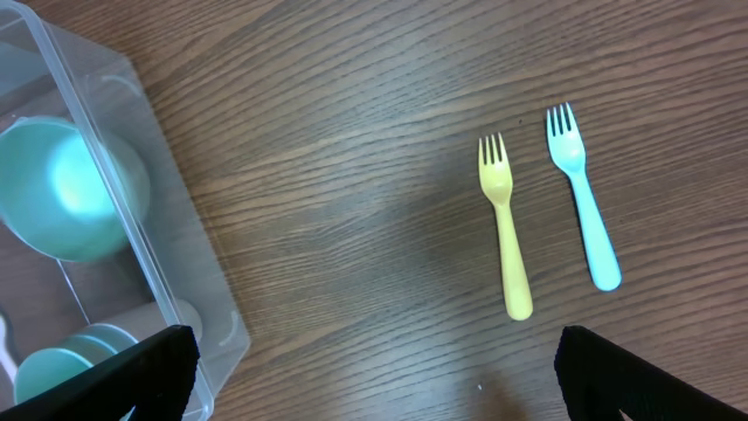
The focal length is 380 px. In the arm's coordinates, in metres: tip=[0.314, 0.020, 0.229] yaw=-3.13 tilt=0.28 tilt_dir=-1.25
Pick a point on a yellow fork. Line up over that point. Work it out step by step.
Yellow fork: at (494, 170)
Spot straight below the gripper: (396, 206)
Gap right in the picture ~ 0.079 m
Gap up in the picture ~ 0.032 m
Picture right, in the arm's axes = (cos(yaw), sin(yaw)) = (cos(-3.13), sin(-3.13)) = (-1.000, -0.012)
Picture up, in the arm's axes = (-sin(yaw), cos(yaw)) = (0.012, -1.000)
Move = gap right * picture right + gap up * picture up = 0.079 * (-1.000, -0.012) + 0.032 * (0.012, -1.000) = (-0.079, -0.033) m
New position = tip + move = (0.314, 0.020) + (-0.079, -0.033) = (0.235, -0.013) m
Length of the move = sqrt((-0.079)**2 + (-0.033)**2) = 0.086 m
Lined up before moving (within 0.02 m)? 0.086 >= 0.02, so no
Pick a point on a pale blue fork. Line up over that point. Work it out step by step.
Pale blue fork: at (565, 138)
Spot straight below the gripper: (396, 206)
Gap right in the picture ~ 0.132 m
Gap up in the picture ~ 0.058 m
Picture right, in the arm's axes = (cos(yaw), sin(yaw)) = (cos(-3.13), sin(-3.13)) = (-1.000, -0.012)
Picture up, in the arm's axes = (-sin(yaw), cos(yaw)) = (0.012, -1.000)
Move = gap right * picture right + gap up * picture up = 0.132 * (-1.000, -0.012) + 0.058 * (0.012, -1.000) = (-0.131, -0.060) m
New position = tip + move = (0.314, 0.020) + (-0.131, -0.060) = (0.183, -0.040) m
Length of the move = sqrt((-0.131)**2 + (-0.060)**2) = 0.144 m
Lined up before moving (within 0.02 m)? 0.144 >= 0.02, so no
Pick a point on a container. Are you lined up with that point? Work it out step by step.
Container: at (68, 81)
Spot straight below the gripper: (396, 206)
Gap right in the picture ~ -0.212 m
Gap up in the picture ~ 0.091 m
Picture right, in the arm's axes = (cos(yaw), sin(yaw)) = (cos(-3.13), sin(-3.13)) = (-1.000, -0.012)
Picture up, in the arm's axes = (-sin(yaw), cos(yaw)) = (0.012, -1.000)
Move = gap right * picture right + gap up * picture up = -0.212 * (-1.000, -0.012) + 0.091 * (0.012, -1.000) = (0.213, -0.088) m
New position = tip + move = (0.314, 0.020) + (0.213, -0.088) = (0.527, -0.068) m
Length of the move = sqrt(0.213**2 + (-0.088)**2) = 0.230 m
Lined up (within 0.02 m)? 0.230 >= 0.02, so no
